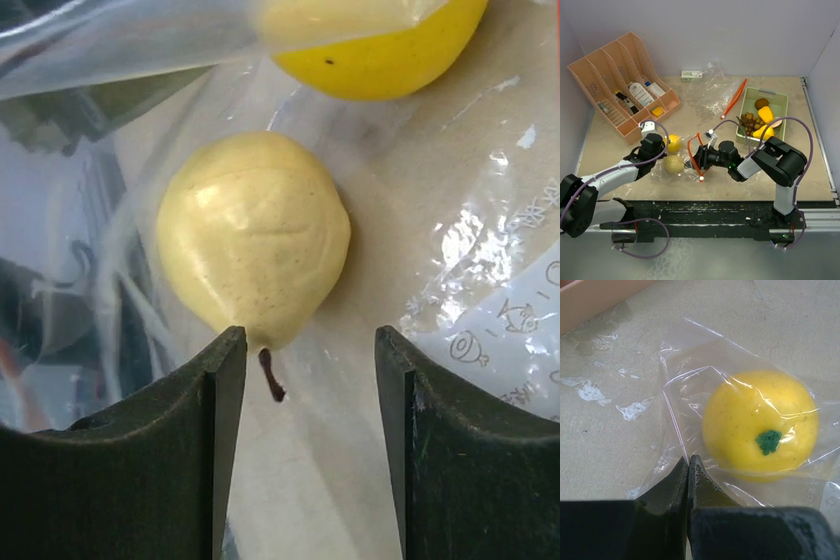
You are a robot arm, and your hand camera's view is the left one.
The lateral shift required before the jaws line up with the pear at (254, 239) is 19 mm left.
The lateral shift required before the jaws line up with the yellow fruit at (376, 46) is 19 mm right.
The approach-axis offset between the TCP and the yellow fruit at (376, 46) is 55 mm.
